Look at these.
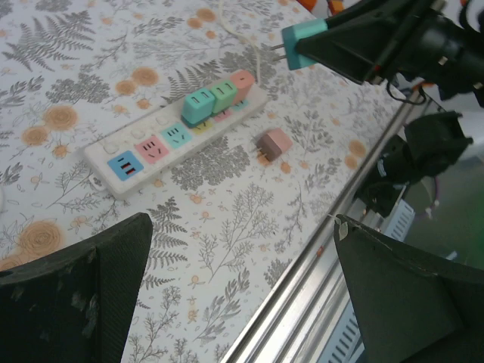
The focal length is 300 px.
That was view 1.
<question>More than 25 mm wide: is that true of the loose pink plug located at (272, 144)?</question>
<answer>Yes</answer>
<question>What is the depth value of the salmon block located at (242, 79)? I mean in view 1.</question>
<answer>About 452 mm</answer>
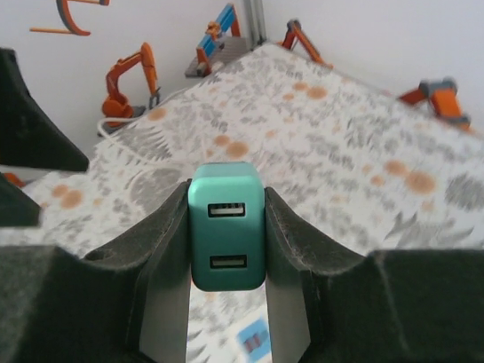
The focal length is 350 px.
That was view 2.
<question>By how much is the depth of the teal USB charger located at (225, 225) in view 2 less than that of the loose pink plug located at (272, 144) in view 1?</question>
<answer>362 mm</answer>
